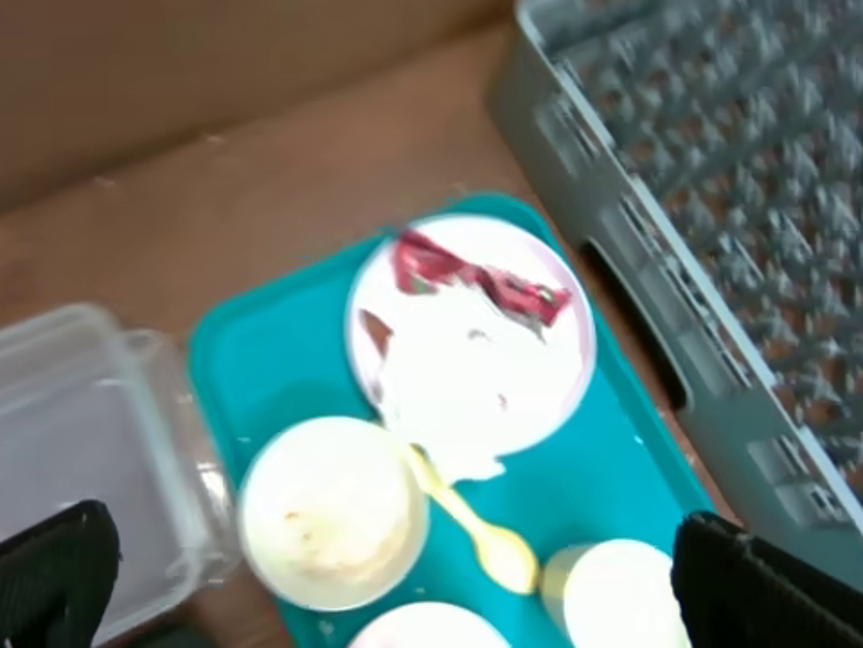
How far forward, along the gripper's axis, is the white plate at [585, 333] from the tips of the jaws?
approximately 335 mm
How far forward, along the gripper's axis, is the crumpled napkin at [459, 380] from the tips of the jaws?
approximately 316 mm
How far forward, along the gripper's axis, is the teal tray at [225, 362] from the tips of the jaws?
approximately 320 mm
Which way must you shift to be aligned with the teal tray at [225, 362]: left or right?
left
